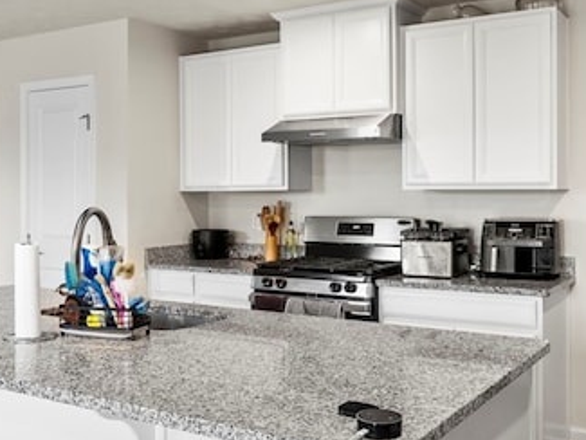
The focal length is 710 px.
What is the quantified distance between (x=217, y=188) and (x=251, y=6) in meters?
1.20

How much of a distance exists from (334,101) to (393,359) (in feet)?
7.90

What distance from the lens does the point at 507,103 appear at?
359 cm

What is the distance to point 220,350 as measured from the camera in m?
1.92

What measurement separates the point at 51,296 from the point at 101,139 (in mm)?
1761

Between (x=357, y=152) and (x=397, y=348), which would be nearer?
(x=397, y=348)

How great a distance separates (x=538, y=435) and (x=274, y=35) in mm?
2936

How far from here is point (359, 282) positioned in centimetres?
369

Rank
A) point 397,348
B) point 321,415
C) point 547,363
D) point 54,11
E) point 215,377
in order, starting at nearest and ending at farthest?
point 321,415 < point 215,377 < point 397,348 < point 547,363 < point 54,11

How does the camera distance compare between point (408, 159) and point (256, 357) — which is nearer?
point (256, 357)

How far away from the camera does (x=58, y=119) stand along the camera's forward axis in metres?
4.84

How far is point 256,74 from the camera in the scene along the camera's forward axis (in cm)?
444

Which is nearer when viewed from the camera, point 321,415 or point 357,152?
point 321,415

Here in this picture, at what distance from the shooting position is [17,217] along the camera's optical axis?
5110 millimetres

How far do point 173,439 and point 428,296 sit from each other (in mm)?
2037

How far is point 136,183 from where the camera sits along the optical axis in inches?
177

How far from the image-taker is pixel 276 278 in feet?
13.0

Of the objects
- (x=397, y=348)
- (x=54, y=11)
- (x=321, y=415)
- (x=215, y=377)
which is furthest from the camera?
(x=54, y=11)

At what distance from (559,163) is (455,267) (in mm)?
767

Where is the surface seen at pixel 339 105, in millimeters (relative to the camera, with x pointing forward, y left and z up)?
(3992, -266, 647)

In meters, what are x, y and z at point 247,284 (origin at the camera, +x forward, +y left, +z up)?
(4.18, 0.26, -0.37)

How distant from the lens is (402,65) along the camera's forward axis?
3868 millimetres

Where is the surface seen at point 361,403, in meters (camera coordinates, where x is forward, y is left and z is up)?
(1.43, -0.14, -0.36)
